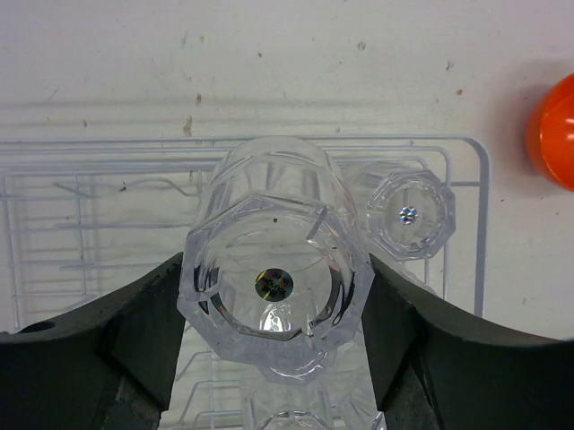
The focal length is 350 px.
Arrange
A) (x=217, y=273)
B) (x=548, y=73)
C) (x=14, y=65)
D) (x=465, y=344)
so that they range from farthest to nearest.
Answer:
(x=548, y=73), (x=14, y=65), (x=217, y=273), (x=465, y=344)

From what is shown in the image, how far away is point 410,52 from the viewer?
335 millimetres

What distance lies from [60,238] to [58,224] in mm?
14

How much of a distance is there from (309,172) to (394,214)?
0.114m

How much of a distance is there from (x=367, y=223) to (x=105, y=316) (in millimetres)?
184

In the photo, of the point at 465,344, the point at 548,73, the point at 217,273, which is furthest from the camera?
the point at 548,73

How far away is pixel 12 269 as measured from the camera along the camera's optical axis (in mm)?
326

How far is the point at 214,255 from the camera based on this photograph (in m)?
0.119

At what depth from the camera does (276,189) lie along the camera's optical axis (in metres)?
0.129

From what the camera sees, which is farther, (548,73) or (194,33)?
(548,73)

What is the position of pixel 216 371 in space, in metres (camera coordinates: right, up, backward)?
(-0.077, -0.156, -0.353)

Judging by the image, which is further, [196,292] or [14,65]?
[14,65]

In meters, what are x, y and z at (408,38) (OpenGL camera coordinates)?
(0.112, 0.172, -0.334)

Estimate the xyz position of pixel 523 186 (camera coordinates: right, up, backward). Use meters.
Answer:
(0.240, 0.032, -0.359)

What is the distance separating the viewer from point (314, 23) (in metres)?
0.326

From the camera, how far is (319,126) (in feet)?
1.102

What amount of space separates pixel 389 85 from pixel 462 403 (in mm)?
325

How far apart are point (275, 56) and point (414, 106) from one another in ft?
0.467

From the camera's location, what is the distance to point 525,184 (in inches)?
14.15

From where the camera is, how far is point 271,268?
0.119 m

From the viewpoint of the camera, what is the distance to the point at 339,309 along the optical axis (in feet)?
0.403

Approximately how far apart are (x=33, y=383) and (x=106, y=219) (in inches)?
12.03
